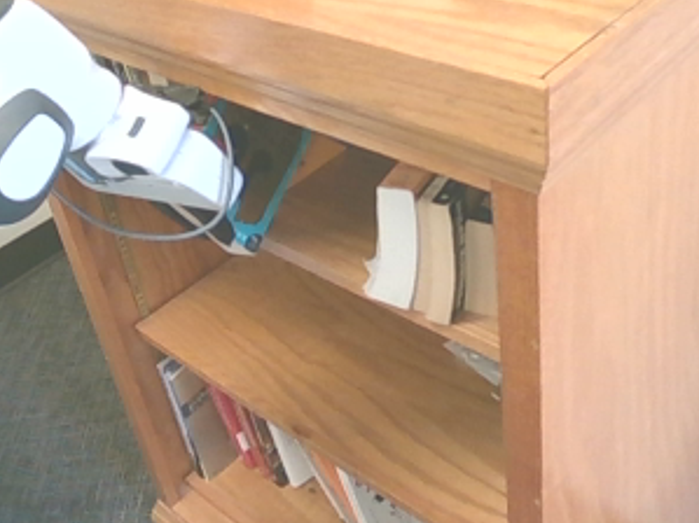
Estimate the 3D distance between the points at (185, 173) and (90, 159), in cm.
8.3
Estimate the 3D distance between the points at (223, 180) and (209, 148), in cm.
3.2
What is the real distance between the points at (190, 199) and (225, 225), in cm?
10.3
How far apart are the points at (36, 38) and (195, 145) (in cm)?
15.8
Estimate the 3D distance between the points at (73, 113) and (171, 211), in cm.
19.6
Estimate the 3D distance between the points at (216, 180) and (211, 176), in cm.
0.7
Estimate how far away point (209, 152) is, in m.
0.780
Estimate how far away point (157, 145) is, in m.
0.753
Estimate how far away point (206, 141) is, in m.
0.780
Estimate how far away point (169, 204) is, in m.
0.890
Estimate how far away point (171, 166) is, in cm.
76.6
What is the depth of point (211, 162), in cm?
78.1
